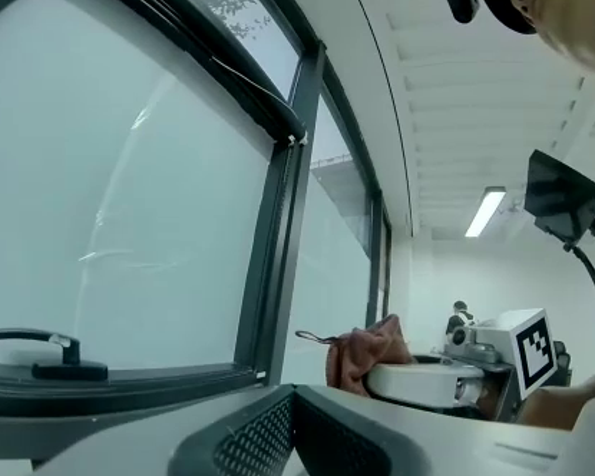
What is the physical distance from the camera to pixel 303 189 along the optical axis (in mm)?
743

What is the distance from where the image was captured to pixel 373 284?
2.069 meters

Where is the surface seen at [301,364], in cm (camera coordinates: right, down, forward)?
(2.0, 54.1, 82.1)

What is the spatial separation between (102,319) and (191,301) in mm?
191

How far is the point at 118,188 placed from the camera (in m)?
0.336

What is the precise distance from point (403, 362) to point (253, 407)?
5.93 inches

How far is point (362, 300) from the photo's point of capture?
178.2 centimetres

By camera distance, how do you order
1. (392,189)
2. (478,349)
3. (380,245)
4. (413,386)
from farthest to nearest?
(392,189)
(380,245)
(478,349)
(413,386)

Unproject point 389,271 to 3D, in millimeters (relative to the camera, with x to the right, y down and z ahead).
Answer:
(1341, 460, 2995)

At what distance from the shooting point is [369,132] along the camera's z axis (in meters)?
1.768

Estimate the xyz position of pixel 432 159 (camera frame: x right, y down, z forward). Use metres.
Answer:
(1.412, -0.876, 2.103)

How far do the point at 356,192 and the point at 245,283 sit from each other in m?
1.450

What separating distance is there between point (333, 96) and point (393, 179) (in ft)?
3.979

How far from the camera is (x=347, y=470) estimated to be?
5.0cm

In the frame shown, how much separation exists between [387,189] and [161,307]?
2558 millimetres

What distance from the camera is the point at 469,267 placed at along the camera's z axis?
3.098 meters

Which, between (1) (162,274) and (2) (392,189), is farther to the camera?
(2) (392,189)

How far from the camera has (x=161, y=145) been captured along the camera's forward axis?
41.7 centimetres

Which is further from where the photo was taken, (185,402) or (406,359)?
(185,402)

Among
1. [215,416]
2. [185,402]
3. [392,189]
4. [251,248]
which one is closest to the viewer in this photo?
[215,416]

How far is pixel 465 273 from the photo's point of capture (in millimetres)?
3077

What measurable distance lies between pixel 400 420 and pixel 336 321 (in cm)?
124.5

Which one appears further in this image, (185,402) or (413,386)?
(185,402)
